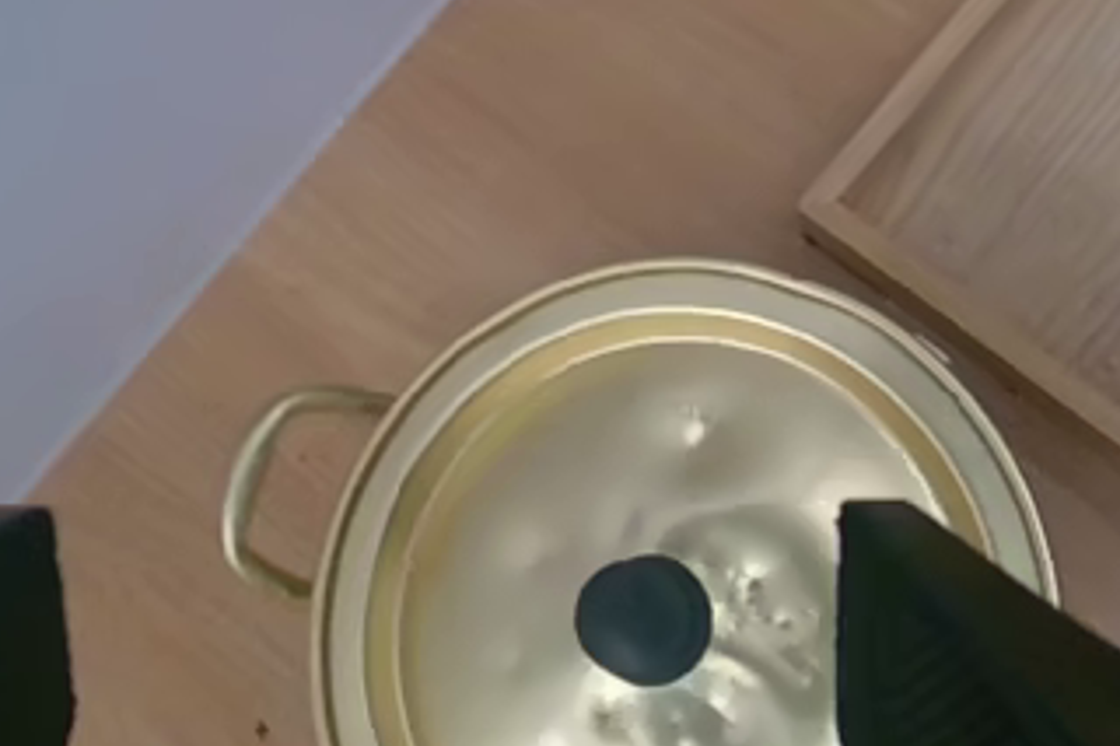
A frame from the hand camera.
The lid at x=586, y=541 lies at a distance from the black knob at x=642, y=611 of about 3.7 centimetres.
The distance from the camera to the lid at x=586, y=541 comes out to 31.0 centimetres.
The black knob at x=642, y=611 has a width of 2.8 centimetres.
